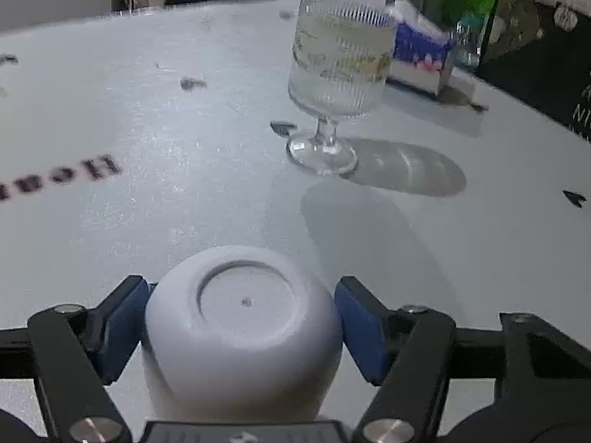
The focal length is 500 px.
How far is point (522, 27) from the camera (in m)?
1.432
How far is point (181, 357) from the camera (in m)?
0.110
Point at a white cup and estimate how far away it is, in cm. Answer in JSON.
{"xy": [241, 338], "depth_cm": 10.9}
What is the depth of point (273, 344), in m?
0.109
